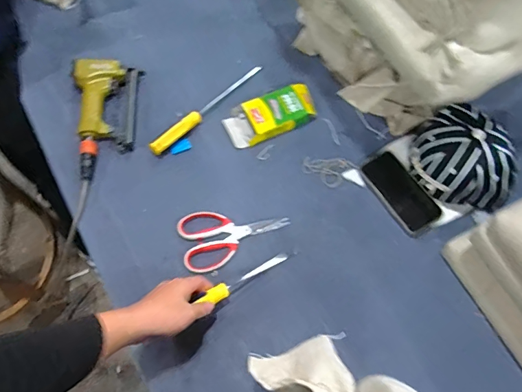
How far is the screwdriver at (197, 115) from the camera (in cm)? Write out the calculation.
Edge pixels: (151, 151), (261, 67)
Real size parallel to the image plane ~ 27.2 cm
Apparent size = sqrt((261 - 151)**2 + (151 - 67)**2) = 138 px
Focal length ~ 410 px
Depth = focal length * real size / apparent size = 410 * 27.2 / 138 = 80.8 cm
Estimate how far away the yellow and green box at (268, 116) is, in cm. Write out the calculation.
Edge pixels: (227, 133), (311, 97)
Real size parallel to the image plane ~ 18.0 cm
Apparent size = sqrt((311 - 227)**2 + (133 - 97)**2) = 91 px
Depth = focal length * real size / apparent size = 410 * 18.0 / 91 = 81.1 cm
